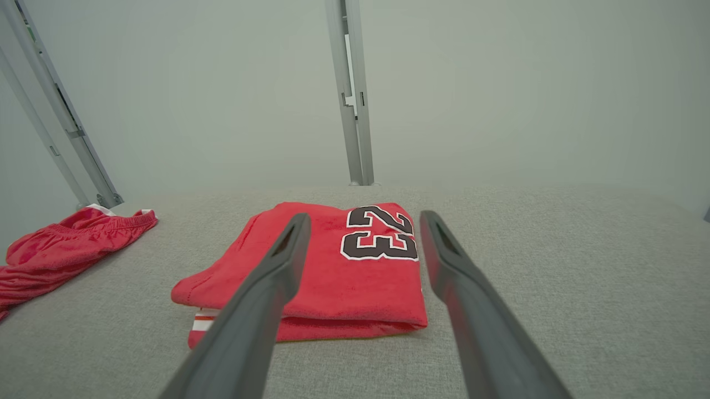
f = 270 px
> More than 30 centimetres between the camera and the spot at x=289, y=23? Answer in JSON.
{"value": true}
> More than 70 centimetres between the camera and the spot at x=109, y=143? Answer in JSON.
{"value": true}
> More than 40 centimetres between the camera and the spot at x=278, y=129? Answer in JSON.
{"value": true}
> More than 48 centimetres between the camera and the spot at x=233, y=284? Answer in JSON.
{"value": false}
